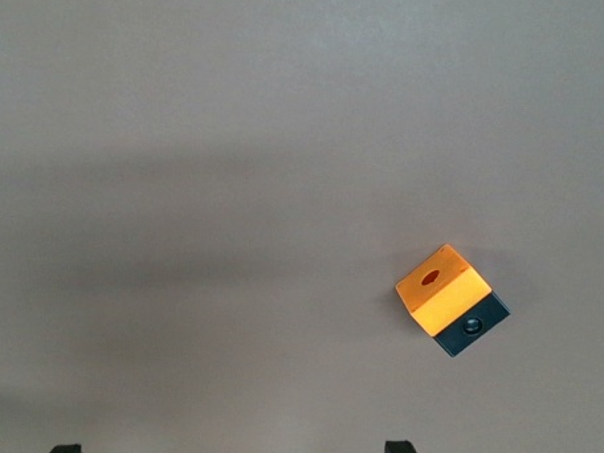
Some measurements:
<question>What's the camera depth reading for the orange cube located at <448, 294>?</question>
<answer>approx. 48.2 centimeters</answer>
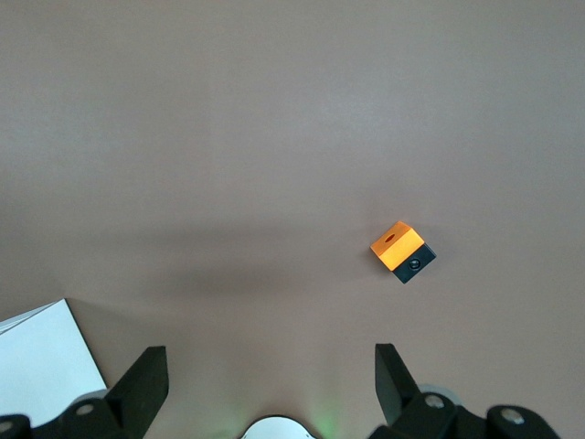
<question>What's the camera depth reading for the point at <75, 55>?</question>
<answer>approx. 59.7 centimeters</answer>
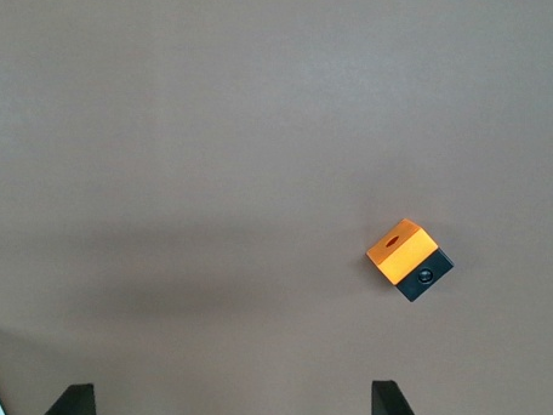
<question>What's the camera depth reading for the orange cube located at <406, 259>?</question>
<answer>approx. 57.4 centimeters</answer>
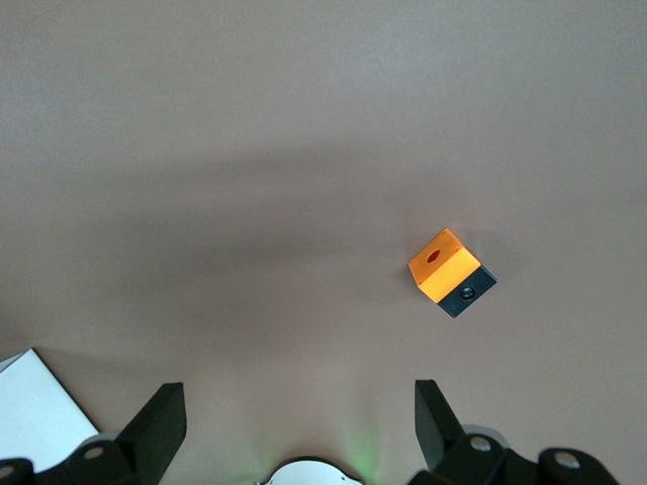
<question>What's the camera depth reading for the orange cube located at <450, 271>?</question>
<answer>approx. 46.0 centimeters</answer>
